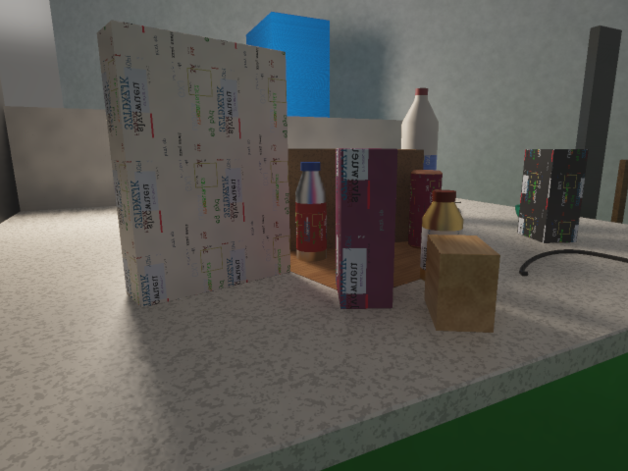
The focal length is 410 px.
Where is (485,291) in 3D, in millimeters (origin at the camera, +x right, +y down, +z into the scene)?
(161, 53, 375)

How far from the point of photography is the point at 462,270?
0.374 meters

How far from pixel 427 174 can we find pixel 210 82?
0.372 meters

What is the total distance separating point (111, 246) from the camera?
0.746m

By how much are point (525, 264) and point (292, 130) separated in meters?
1.028

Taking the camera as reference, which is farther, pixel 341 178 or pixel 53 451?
pixel 341 178

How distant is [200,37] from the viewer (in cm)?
45.2

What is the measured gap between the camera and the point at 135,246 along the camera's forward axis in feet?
1.462

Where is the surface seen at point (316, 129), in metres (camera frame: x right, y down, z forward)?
(0.010, -0.385, 1.476)

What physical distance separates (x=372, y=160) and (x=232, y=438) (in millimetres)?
277

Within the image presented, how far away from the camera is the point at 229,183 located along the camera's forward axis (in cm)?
50.1

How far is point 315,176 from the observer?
61.4 centimetres

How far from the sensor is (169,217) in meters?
0.462

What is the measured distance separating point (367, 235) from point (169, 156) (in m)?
0.232

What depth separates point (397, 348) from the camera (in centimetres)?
35.7

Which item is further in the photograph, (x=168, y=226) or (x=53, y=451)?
(x=168, y=226)

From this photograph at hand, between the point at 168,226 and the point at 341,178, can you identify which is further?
the point at 168,226

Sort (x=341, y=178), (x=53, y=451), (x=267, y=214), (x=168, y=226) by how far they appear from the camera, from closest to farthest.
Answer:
(x=53, y=451) → (x=341, y=178) → (x=168, y=226) → (x=267, y=214)

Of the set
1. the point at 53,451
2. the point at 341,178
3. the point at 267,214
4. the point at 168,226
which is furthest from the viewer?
the point at 267,214

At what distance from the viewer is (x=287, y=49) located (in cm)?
250.9

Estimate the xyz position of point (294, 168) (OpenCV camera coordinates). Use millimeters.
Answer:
(-31, -110, 668)

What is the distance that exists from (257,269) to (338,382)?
0.264 meters

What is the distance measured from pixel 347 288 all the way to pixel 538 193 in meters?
0.512
